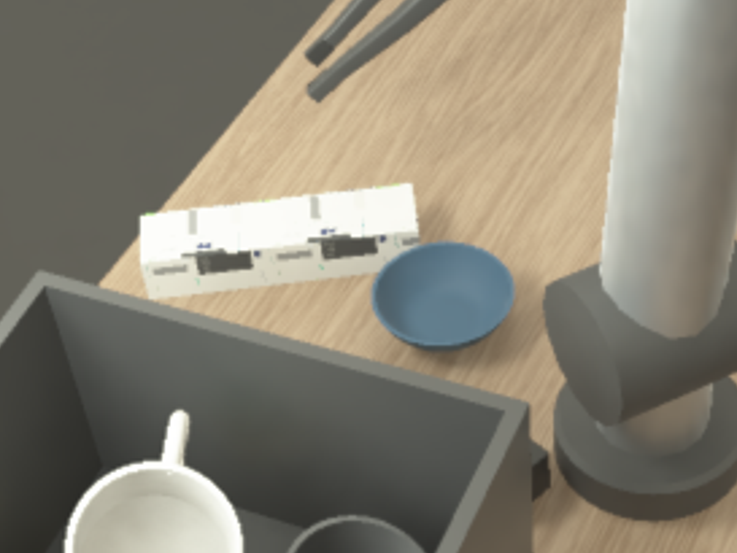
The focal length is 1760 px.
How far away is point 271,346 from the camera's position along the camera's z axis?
37.64 inches

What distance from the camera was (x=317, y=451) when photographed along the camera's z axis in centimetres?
100.9

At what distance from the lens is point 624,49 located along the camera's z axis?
850 millimetres

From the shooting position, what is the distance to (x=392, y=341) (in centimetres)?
118.2

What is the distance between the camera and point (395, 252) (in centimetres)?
121.5

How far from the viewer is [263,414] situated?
1.005 meters

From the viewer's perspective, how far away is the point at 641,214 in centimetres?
90.4

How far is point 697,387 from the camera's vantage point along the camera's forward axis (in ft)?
3.285
